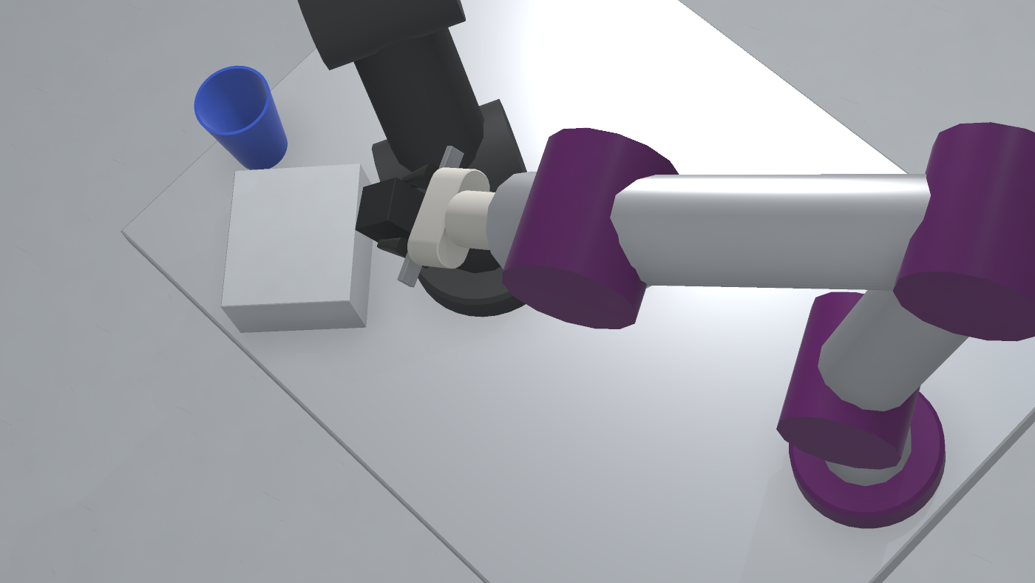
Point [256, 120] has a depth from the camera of 7ft.
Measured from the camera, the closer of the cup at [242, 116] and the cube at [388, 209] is the cube.
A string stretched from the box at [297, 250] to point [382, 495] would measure 2ft.
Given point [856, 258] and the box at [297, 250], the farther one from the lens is the box at [297, 250].
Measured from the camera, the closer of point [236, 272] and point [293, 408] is point [236, 272].
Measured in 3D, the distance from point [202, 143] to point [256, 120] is 3ft.
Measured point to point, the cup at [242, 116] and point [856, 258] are 3ft apart.
